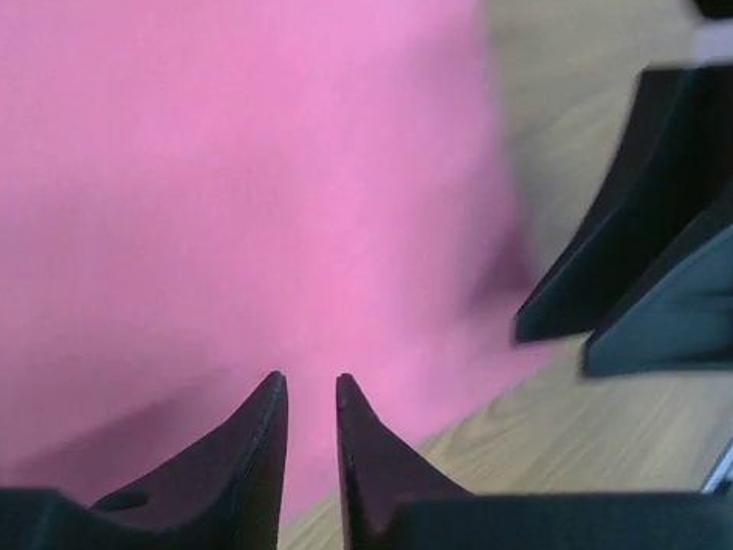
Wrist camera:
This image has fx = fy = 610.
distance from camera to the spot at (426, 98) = 11 in
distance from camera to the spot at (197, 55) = 8 in
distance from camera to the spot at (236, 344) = 8 in
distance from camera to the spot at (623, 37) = 17 in
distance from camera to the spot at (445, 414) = 11 in
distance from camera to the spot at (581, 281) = 9 in
